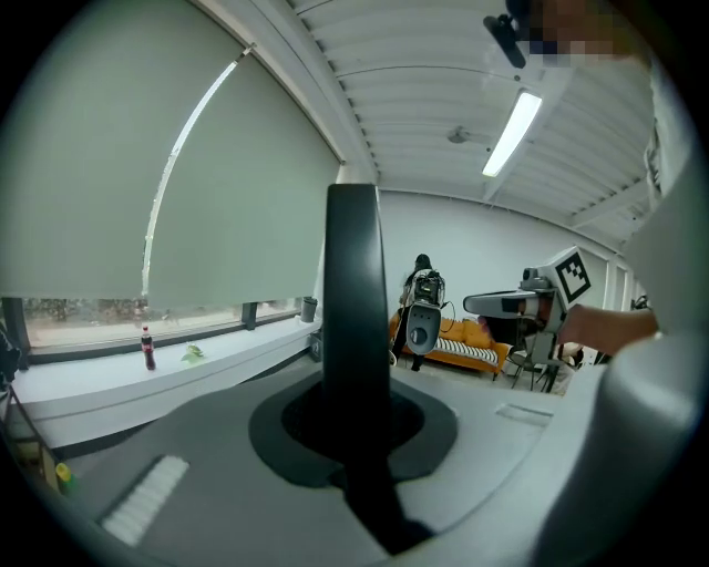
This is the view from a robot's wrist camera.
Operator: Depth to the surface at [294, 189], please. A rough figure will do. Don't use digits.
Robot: One hundred forty-three centimetres
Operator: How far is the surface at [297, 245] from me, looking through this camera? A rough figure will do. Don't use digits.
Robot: One hundred sixty-nine centimetres
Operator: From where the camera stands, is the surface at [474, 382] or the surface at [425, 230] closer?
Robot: The surface at [474, 382]
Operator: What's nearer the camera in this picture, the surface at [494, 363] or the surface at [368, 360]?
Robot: The surface at [368, 360]
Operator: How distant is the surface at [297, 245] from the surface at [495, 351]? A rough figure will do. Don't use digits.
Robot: Two hundred ninety-seven centimetres
